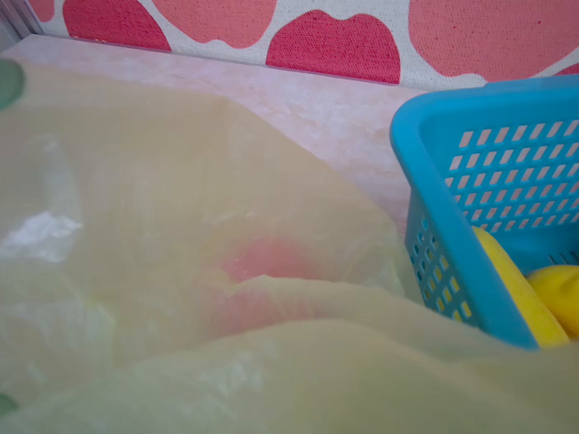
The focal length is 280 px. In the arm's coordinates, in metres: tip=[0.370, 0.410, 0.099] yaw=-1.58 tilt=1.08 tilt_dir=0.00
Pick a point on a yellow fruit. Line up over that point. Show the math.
Yellow fruit: pixel (549, 333)
Where the gripper would land: (283, 418)
Gap right in the picture ≈ 0.134 m
Gap up in the picture ≈ 0.030 m
Picture right, in the arm's axes = (cos(yaw), sin(yaw)) = (cos(-1.58), sin(-1.58)) = (-0.009, -1.000)
Picture up, in the arm's axes = (-sin(yaw), cos(yaw)) = (1.000, -0.009)
Move = gap right * picture right + gap up * picture up = 0.134 * (-0.009, -1.000) + 0.030 * (1.000, -0.009) = (0.029, -0.134) m
Goal = tip + move = (0.370, 0.410) + (0.029, -0.134) = (0.399, 0.276) m
Length of the move = sqrt(0.029^2 + (-0.134)^2) = 0.137 m
Lined up before moving (within 0.02 m)? 0.137 >= 0.02, so no
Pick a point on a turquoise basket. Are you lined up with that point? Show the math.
Turquoise basket: pixel (529, 159)
Where the gripper would land: (283, 418)
Gap right in the picture ≈ 0.163 m
Gap up in the picture ≈ 0.130 m
Picture right, in the arm's axes = (cos(yaw), sin(yaw)) = (cos(-1.58), sin(-1.58)) = (-0.009, -1.000)
Picture up, in the arm's axes = (-sin(yaw), cos(yaw)) = (1.000, -0.009)
Move = gap right * picture right + gap up * picture up = 0.163 * (-0.009, -1.000) + 0.130 * (1.000, -0.009) = (0.129, -0.164) m
Goal = tip + move = (0.370, 0.410) + (0.129, -0.164) = (0.499, 0.246) m
Length of the move = sqrt(0.129^2 + (-0.164)^2) = 0.209 m
Lined up (within 0.02 m)? 0.209 >= 0.02, so no
